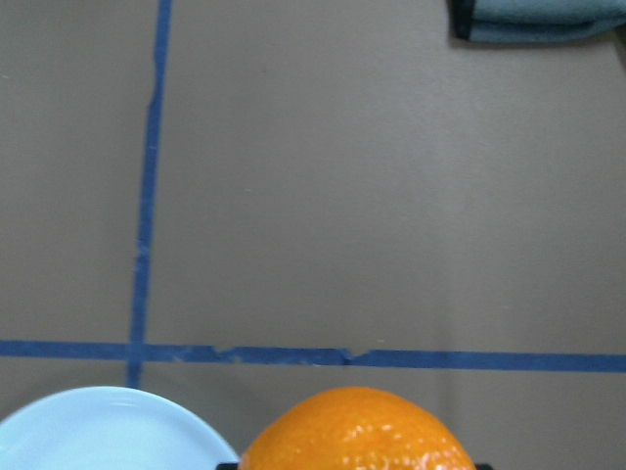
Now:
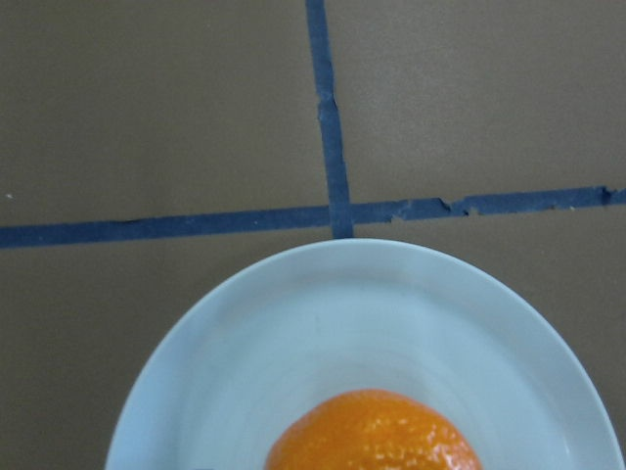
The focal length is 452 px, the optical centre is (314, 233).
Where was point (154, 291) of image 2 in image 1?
out of view
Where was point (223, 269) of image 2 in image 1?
[42, 387]
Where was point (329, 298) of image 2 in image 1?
[106, 423]
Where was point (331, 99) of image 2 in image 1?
[146, 254]
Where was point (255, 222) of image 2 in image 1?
[71, 352]
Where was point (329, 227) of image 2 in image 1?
[124, 362]
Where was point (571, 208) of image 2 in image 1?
[317, 365]
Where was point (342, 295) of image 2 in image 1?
[116, 422]
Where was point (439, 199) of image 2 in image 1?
[213, 347]
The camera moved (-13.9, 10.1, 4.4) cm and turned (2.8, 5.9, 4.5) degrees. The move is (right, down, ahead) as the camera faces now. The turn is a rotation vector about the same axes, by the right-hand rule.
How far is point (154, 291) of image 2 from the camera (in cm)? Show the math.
Same point in image 1: out of view, so can't triangulate
Depth ≈ 19.6 cm
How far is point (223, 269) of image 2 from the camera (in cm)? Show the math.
Same point in image 1: (42, 387)
Lens distortion: small
Without the rotation = (42, 387) rotated by (-2.8, -5.9, -4.5) degrees = (-17, 449)
Shift in x = -17 − 223 = -240 px
Pixels from centre = -17 − 314 = -331 px
Depth = (focal length × move right − pixels from centre × move ahead) / shift = (452 × (-13.9) − (-331) × 4.4) / (-240) = (-6282.8 − (-1456.4)) / (-240) = -4826.4 / (-240) = 20.1 cm
